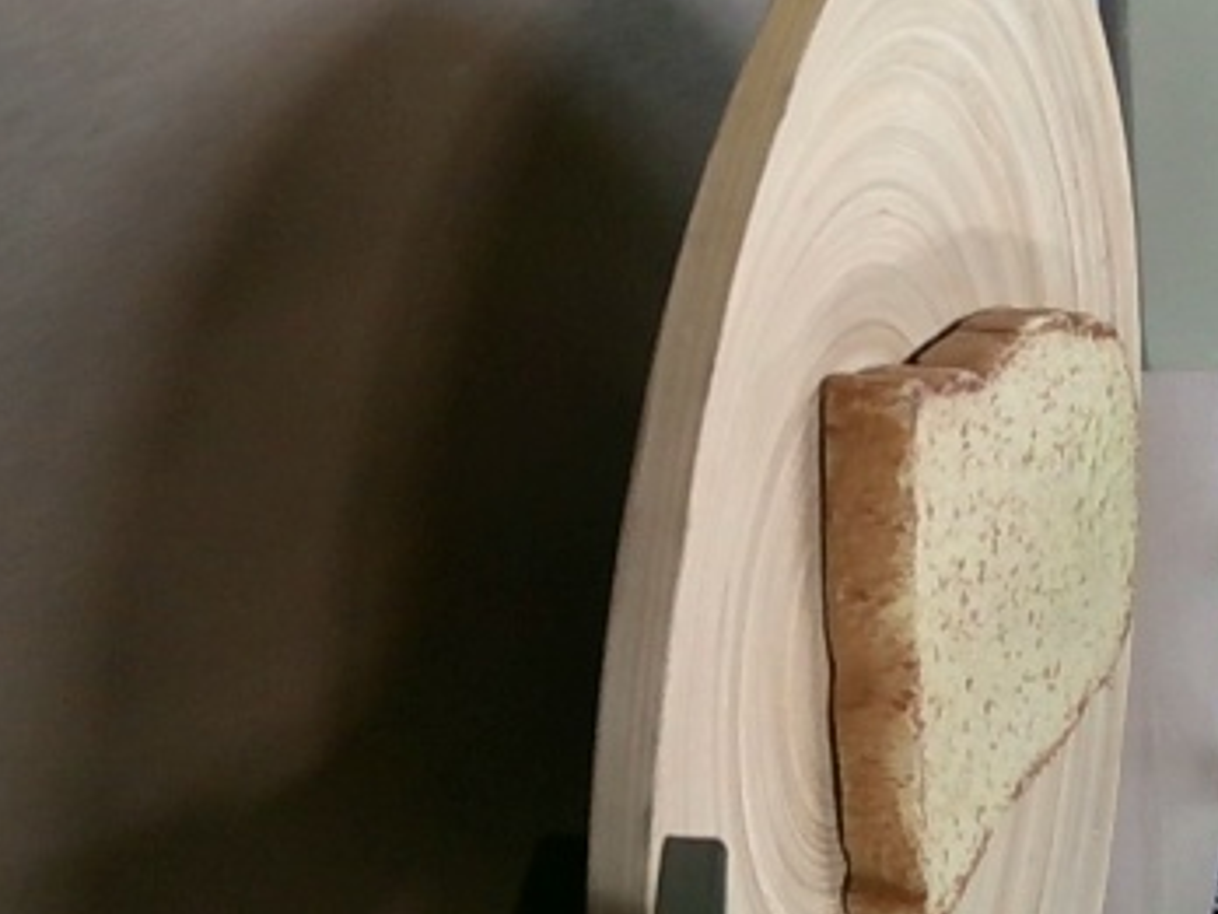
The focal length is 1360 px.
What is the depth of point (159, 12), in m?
0.157
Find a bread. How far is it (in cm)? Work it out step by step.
Location: (985, 457)
Endpoints: (980, 313), (980, 856)
Apparent size = 856 − 313 = 543 px
Actual size ≈ 10.9 cm
Depth = focal length × actual size / apparent size = 1360 × 10.9 / 543 = 27.3 cm
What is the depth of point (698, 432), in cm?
14.8
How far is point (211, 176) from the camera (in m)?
0.164
